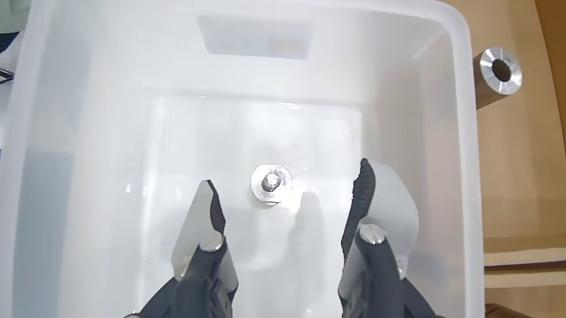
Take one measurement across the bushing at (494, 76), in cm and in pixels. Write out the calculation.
Actual size ≈ 3.7 cm
Opposite edges: (483, 51), (503, 97)
Size in pixels = √((503 - 483)² + (97 - 51)²) = 50 px
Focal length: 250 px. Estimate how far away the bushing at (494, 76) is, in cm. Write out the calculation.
Distance = focal length × actual size / size in pixels = 250 × 3.7 / 50 = 18.5 cm
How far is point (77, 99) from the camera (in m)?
0.126
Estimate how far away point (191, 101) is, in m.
0.193
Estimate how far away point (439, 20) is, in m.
0.117
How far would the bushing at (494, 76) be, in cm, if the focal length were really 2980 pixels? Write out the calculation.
Distance = focal length × actual size / size in pixels = 2980 × 3.7 / 50 = 220.5 cm
